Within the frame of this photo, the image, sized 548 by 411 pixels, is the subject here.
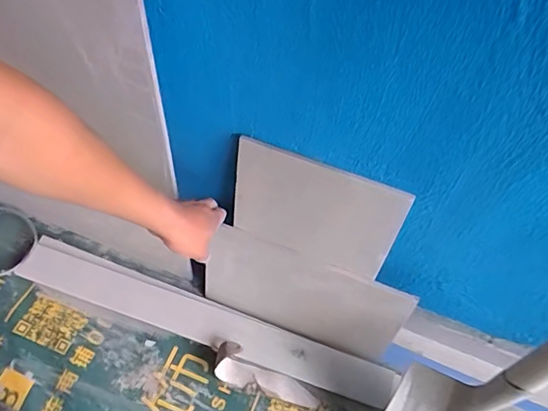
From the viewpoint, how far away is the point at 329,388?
0.85 m

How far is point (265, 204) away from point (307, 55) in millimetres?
265

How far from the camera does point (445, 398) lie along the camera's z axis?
715mm

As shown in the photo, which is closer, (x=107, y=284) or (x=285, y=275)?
(x=285, y=275)

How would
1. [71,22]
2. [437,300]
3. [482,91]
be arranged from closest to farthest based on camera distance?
1. [482,91]
2. [71,22]
3. [437,300]

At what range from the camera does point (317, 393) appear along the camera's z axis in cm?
85.5

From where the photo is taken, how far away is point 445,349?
929mm

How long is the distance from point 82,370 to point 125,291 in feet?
0.51

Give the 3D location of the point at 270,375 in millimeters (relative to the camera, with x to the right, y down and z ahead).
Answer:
(-6, 309, 864)

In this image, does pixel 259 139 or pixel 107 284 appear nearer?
pixel 259 139

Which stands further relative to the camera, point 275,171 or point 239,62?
point 275,171

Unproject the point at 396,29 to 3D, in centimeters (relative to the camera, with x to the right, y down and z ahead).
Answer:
(10.9, -15.7, 42.4)

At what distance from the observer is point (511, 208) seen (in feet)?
1.81

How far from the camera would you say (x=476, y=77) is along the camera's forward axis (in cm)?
43.1

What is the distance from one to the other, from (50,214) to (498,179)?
854mm

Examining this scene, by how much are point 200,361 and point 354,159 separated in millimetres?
510

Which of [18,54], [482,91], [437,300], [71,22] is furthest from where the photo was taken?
[437,300]

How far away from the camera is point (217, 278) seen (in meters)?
0.89

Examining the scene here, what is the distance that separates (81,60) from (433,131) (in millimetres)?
401

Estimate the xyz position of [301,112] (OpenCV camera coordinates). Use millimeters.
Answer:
(33, -111, 567)

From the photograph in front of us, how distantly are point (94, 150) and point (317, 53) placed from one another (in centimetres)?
24.0

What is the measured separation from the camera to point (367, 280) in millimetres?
723

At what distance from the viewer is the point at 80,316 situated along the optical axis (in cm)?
91.7
